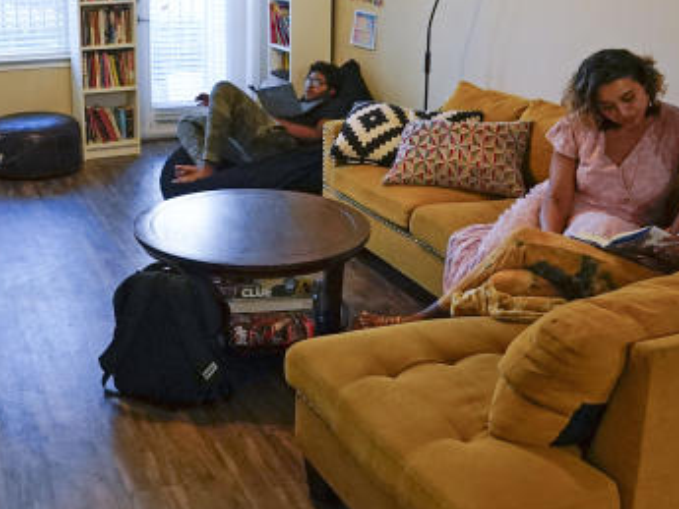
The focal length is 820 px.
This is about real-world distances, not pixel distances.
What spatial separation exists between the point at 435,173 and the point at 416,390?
1.63 meters

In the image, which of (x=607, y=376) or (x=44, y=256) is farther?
(x=44, y=256)

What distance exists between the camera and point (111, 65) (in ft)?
17.8

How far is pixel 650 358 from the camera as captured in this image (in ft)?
6.03

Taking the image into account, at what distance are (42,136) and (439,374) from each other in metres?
3.46

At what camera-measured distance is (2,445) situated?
2.49 m

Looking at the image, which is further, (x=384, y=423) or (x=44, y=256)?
(x=44, y=256)

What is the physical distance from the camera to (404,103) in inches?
195

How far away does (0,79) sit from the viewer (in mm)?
5249

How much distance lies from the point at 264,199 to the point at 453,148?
0.85 m

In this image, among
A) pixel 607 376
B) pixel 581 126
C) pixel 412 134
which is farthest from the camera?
pixel 412 134

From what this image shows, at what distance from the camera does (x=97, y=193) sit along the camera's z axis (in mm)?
4755

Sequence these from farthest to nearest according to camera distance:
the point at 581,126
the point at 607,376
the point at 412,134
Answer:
the point at 412,134, the point at 581,126, the point at 607,376

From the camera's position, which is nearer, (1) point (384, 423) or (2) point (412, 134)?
(1) point (384, 423)

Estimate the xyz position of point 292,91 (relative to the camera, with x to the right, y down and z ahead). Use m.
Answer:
(-0.30, -1.02, 5.11)

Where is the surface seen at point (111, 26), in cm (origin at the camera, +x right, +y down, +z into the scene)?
(-155, -157, 536)

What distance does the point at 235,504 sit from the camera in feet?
7.89

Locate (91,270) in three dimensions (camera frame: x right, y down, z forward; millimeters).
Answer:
(-1139, 80, 3696)

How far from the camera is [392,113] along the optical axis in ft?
13.1

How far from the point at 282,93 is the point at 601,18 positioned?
1937 mm

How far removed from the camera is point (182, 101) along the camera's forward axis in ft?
19.7

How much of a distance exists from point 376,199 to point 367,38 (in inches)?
74.3

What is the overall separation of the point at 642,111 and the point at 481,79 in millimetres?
1536
